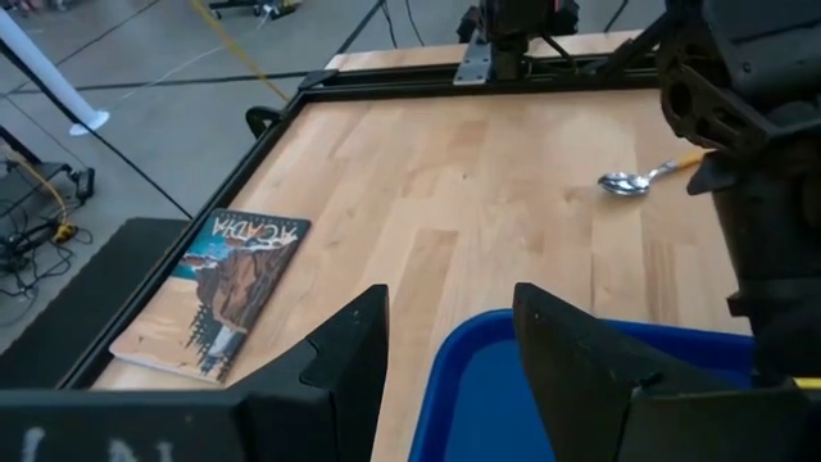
which way to nudge the arm for the spoon, left or right
right
In gripper-forward terms, how far away is the spoon from the tips, in inches? Just the number.
13.8
